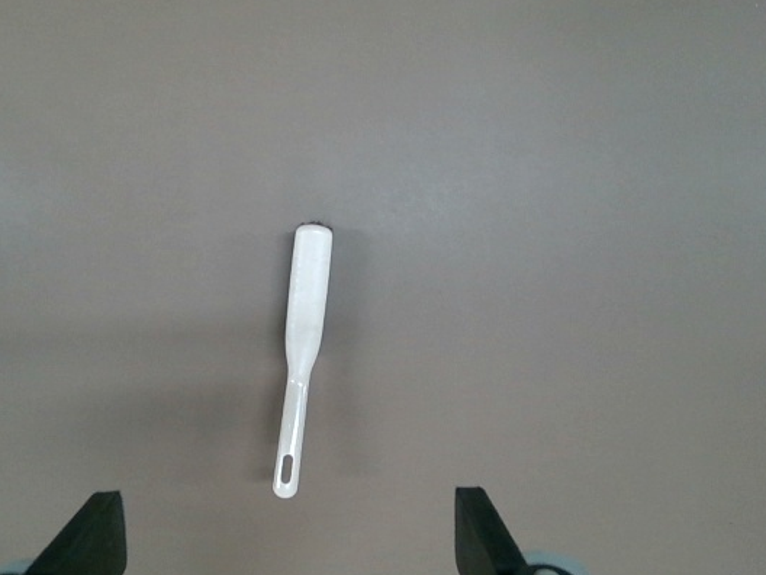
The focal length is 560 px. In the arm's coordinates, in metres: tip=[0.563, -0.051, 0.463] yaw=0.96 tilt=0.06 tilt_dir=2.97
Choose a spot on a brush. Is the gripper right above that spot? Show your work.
Brush: pixel (302, 330)
Spot straight below the gripper: (323, 324)
Error right in the image ≈ -0.021 m
Error up in the image ≈ -0.004 m
Image right, in the arm's axes = (cos(yaw), sin(yaw)) = (cos(0.96), sin(0.96)) = (0.574, 0.819)
Image up, in the arm's axes = (-sin(yaw), cos(yaw)) = (-0.819, 0.574)
Move = error right · image right + error up · image up = -0.021 · (0.574, 0.819) + (-0.004) · (-0.819, 0.574) = (-0.009, -0.019) m
Goal = tip + move = (0.563, -0.051) + (-0.009, -0.019) = (0.554, -0.070) m
Distance to move = √((-0.009)² + (-0.019)²) = 0.021 m
Lined up (within 0.02 m)? 0.021 ≥ 0.02, so no
